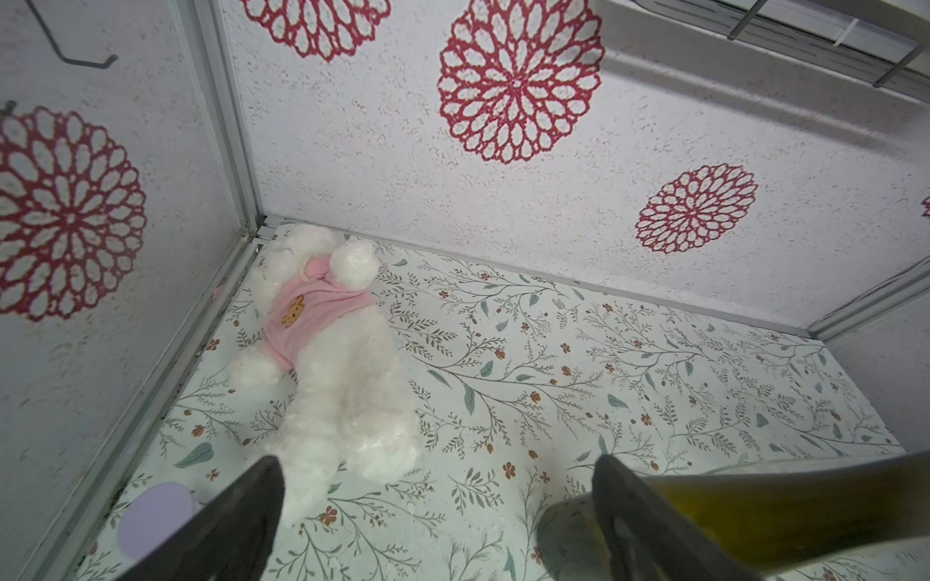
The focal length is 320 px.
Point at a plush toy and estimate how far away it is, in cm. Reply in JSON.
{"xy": [350, 418], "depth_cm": 27.8}
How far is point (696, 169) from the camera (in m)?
0.492
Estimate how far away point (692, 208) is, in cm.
53.8
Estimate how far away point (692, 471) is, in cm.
43.2
